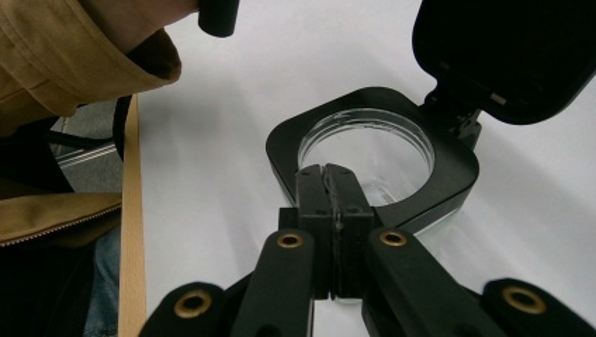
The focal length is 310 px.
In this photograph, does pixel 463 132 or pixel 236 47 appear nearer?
pixel 463 132

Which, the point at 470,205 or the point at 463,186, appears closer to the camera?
the point at 463,186

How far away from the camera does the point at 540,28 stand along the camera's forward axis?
0.101 meters

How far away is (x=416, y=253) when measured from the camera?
0.065 m

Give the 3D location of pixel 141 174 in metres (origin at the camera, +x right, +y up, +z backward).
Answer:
(-0.130, -0.006, -0.253)

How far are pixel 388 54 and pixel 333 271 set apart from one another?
0.964 ft

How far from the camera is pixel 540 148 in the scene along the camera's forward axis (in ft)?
0.714

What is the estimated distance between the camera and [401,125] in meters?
0.141

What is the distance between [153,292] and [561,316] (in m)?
0.198

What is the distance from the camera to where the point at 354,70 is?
1.009 ft

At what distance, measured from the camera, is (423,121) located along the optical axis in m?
0.136

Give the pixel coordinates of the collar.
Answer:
(373, 157)

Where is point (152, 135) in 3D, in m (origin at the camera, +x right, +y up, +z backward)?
(-0.134, 0.030, -0.282)

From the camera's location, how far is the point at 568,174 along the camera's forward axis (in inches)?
7.92

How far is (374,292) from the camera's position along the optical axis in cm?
7.0

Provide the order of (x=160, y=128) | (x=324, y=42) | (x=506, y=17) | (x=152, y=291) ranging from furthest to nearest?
1. (x=324, y=42)
2. (x=160, y=128)
3. (x=152, y=291)
4. (x=506, y=17)

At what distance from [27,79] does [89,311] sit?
0.598 ft

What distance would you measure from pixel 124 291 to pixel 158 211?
0.058m
